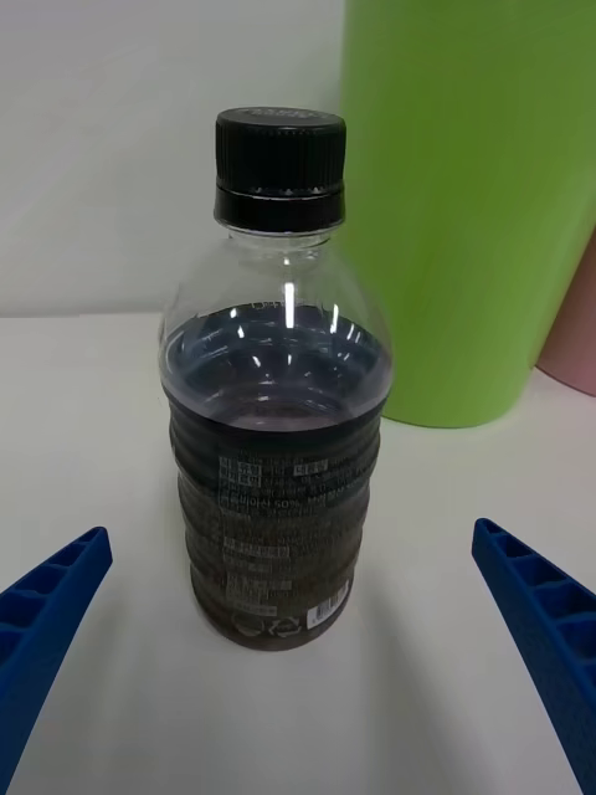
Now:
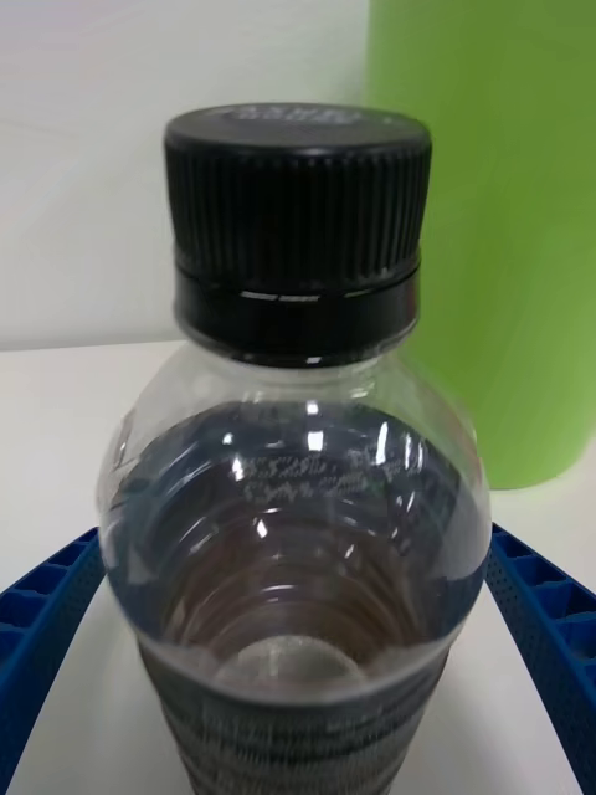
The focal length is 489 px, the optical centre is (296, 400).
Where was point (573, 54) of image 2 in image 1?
[482, 81]
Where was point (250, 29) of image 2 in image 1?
[249, 47]
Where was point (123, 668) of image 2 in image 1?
[142, 542]
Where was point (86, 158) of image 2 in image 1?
[106, 150]
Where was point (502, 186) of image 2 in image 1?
[438, 176]
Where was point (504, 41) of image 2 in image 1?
[436, 70]
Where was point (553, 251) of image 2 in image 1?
[478, 226]
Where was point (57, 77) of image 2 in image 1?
[86, 81]
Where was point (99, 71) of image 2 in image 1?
[122, 77]
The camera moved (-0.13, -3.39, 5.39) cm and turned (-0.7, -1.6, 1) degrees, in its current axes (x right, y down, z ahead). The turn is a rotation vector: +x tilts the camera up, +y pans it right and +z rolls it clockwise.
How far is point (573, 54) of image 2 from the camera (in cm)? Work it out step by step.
Same point in image 1: (482, 81)
Lens distortion: small
Corrected for the turn = (482, 81) rotated by (0.7, 1.6, -1) degrees = (494, 65)
Parallax in x = 494 − 573 = -79 px
Pixels from centre = 494 − 296 = 198 px
Depth = (focal length × move right − pixels from centre × move ahead) / parallax = (489 × (-0.13) − 198 × 5.39) / (-79) = (-63.57 − 1067.22) / (-79) = -1130.79 / (-79) = 14.3 cm
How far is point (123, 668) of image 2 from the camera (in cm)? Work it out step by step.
Same point in image 1: (142, 542)
Lens distortion: small
Corrected for the turn = (142, 542) rotated by (0.7, 1.6, -1) degrees = (160, 537)
Parallax in y = 537 − 668 = -131 px
Pixels from centre = 537 − 400 = 137 px
Depth = (focal length × move down − pixels from centre × move ahead) / parallax = (489 × (-3.39) − 137 × 5.39) / (-131) = (-1657.71 − 738.43) / (-131) = -2396.14 / (-131) = 18.3 cm
